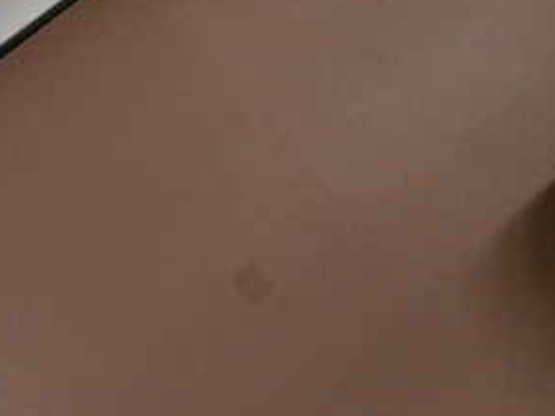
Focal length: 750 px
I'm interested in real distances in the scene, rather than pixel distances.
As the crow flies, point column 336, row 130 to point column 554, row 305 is 0.23 m.
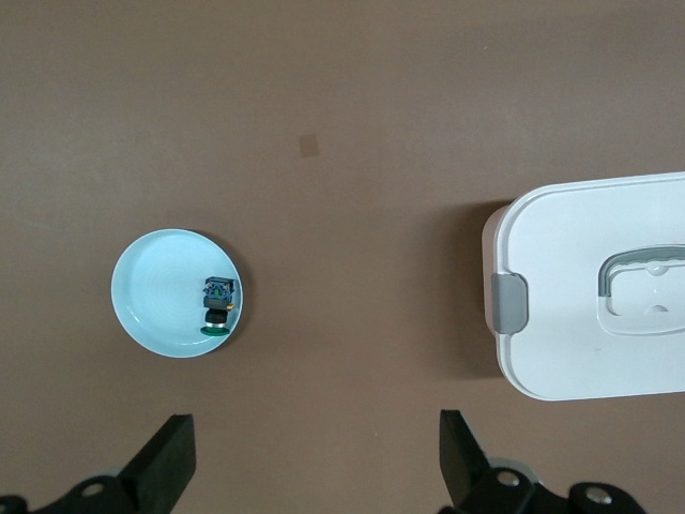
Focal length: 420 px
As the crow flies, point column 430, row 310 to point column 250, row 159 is 0.33 m.
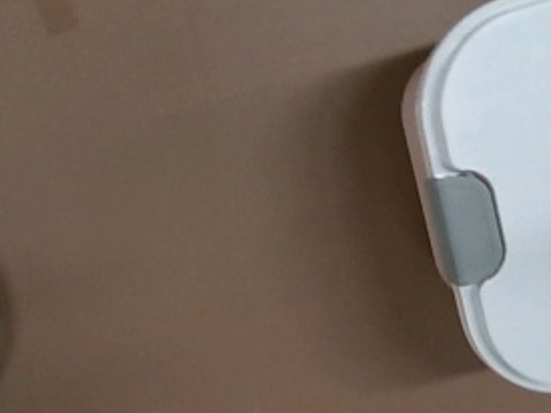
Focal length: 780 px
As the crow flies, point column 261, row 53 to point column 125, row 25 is 0.10 m.
